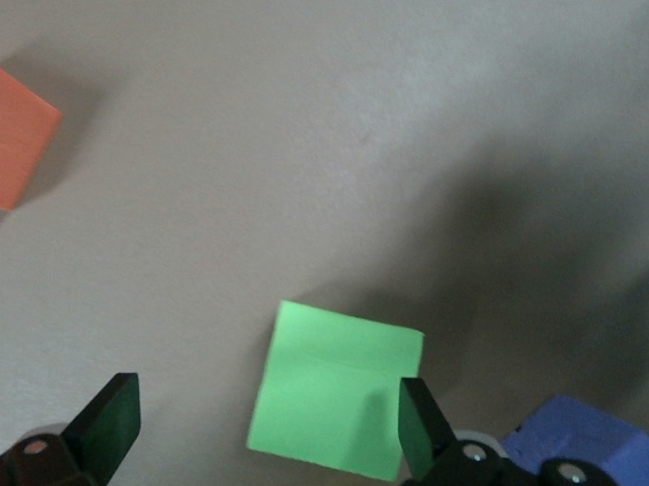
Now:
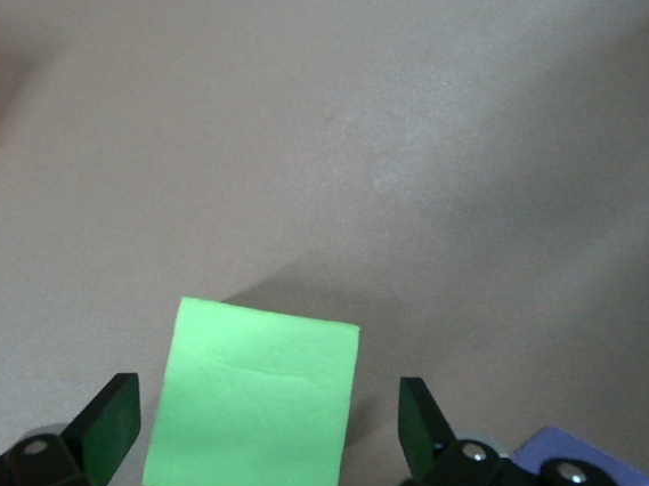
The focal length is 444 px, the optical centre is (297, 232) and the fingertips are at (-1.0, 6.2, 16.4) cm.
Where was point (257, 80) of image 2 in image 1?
[300, 104]
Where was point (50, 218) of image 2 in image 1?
[125, 231]
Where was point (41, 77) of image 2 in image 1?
[110, 105]
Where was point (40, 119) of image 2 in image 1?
[111, 143]
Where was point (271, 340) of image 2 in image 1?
[352, 339]
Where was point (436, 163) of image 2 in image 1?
[456, 175]
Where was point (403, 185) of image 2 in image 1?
[430, 195]
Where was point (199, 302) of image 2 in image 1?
[296, 306]
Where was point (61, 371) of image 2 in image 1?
[144, 362]
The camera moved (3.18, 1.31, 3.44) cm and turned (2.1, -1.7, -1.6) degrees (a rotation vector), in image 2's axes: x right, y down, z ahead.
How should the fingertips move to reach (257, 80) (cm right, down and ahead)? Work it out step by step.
In image 1: (300, 104)
Lens distortion: small
Corrected for the turn = (300, 104) rotated by (-2.1, 1.7, 1.6) degrees = (316, 122)
Parallax in x = 316 − 257 = 59 px
Pixels from centre = 316 − 297 = 19 px
Depth = (focal length × move right − pixels from centre × move ahead) / parallax = (444 × 3.18 − 19 × 3.44) / 59 = (1411.92 − 65.36) / 59 = 1346.56 / 59 = 22.8 cm
Right of the camera = (x − centre x) × depth / focal length = (257 − 297) × 22.8 / 444 = -2.1 cm
Down from the camera = (y − centre y) × depth / focal length = (80 − 232) × 22.8 / 444 = -7.8 cm
Offset = (right, down, depth) − fingertips = (-2.1, -7.8, 22.8) − (-1.0, 6.2, 16.4) = (-1.1, -14.0, 6.4) cm
Between the fingers? no
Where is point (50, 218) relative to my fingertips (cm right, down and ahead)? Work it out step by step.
In image 1: (125, 231)
Lens distortion: small
Corrected for the turn = (125, 231) rotated by (-2.1, 1.7, 1.6) degrees = (140, 243)
Parallax in x = 140 − 50 = 90 px
Pixels from centre = 140 − 297 = -157 px
Depth = (focal length × move right − pixels from centre × move ahead) / parallax = (444 × 3.18 − (-157) × 3.44) / 90 = (1411.92 − (-540.08)) / 90 = 1952 / 90 = 21.7 cm
Right of the camera = (x − centre x) × depth / focal length = (50 − 297) × 21.7 / 444 = -12.1 cm
Down from the camera = (y − centre y) × depth / focal length = (218 − 232) × 21.7 / 444 = -0.7 cm
Offset = (right, down, depth) − fingertips = (-12.1, -0.7, 21.7) − (-1.0, 6.2, 16.4) = (-11.1, -6.9, 5.3) cm
Between the fingers? no
